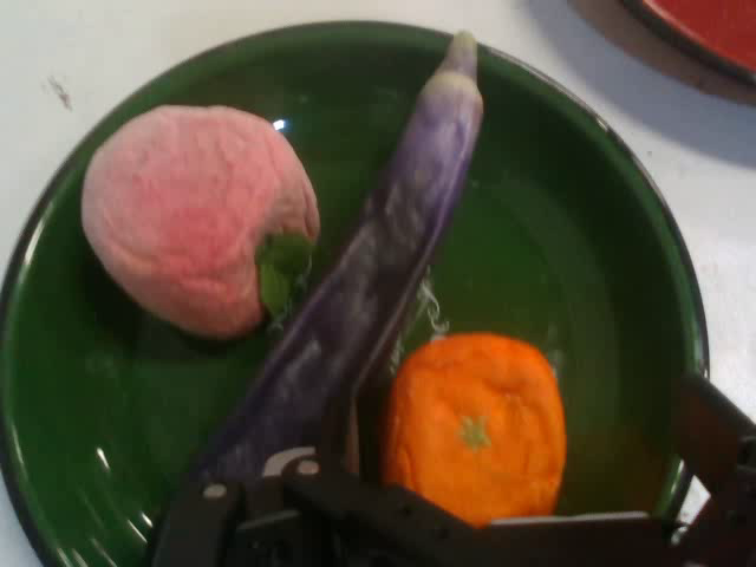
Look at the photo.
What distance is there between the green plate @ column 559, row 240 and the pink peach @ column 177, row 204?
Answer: 132 mm
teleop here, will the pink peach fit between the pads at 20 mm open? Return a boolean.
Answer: false
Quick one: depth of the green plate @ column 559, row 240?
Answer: 255 mm
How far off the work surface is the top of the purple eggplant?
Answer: 45 mm
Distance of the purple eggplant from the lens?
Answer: 211 mm
